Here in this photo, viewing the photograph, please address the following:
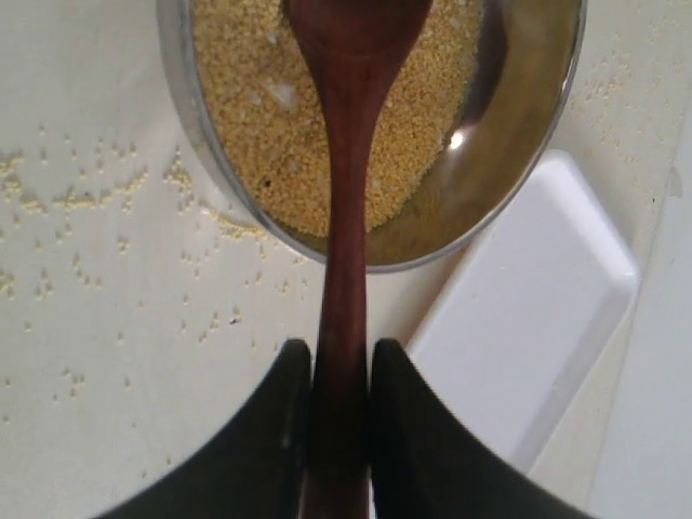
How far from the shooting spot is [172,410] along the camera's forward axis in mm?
211

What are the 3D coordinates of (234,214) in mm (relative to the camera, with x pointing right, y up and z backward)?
(-41, 8, -201)

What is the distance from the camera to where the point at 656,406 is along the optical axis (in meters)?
0.44

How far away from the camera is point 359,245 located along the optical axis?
109mm

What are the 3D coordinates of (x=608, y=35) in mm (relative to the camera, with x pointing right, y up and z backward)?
(151, 115, -306)

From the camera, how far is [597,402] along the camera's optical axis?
0.46m

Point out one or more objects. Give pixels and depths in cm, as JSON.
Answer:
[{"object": "steel bowl", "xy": [180, 97], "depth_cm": 12.2}, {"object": "millet", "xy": [261, 118], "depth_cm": 14.2}, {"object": "white tray", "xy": [531, 324], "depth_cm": 35.3}, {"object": "wooden spoon", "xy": [347, 162], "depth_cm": 11.5}]

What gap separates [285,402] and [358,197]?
0.148 feet

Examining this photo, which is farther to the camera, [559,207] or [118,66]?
[559,207]

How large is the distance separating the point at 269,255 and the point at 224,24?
105mm

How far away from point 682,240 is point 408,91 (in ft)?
1.08

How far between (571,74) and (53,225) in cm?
17.7

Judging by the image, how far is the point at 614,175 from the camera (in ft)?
1.18

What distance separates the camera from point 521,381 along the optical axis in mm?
368

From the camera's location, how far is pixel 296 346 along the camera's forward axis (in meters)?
0.11

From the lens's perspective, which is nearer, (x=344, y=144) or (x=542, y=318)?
(x=344, y=144)

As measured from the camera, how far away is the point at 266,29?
0.14 metres

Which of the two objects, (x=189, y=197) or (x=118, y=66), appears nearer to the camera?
(x=118, y=66)
